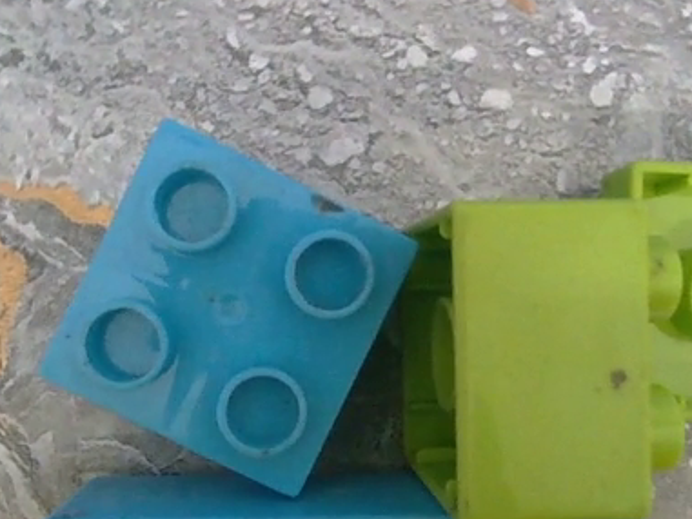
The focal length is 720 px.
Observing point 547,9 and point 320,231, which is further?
point 547,9

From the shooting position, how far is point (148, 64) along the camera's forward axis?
0.10 meters

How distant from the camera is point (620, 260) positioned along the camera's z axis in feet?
0.23

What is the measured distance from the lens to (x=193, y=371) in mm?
76

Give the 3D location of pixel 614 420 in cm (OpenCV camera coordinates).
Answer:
(2.6, 1.5, 6.8)

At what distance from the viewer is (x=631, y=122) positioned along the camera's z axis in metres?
0.10

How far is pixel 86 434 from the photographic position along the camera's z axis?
0.09m

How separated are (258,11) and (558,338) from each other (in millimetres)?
61

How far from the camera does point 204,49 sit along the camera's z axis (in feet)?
0.32

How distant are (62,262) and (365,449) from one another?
0.158ft

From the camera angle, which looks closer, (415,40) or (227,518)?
(227,518)

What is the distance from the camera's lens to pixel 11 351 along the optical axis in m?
0.09

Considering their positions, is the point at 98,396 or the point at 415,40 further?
the point at 415,40

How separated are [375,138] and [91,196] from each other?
39 mm

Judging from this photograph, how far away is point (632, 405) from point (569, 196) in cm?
4.0

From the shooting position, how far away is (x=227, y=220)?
7.4 cm

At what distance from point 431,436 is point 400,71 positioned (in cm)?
5.0

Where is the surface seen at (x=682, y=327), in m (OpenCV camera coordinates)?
(0.044, 0.009, 0.094)

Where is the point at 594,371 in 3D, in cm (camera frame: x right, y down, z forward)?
(2.4, 1.1, 6.8)

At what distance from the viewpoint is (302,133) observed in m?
0.10

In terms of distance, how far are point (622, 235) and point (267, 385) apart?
0.04m
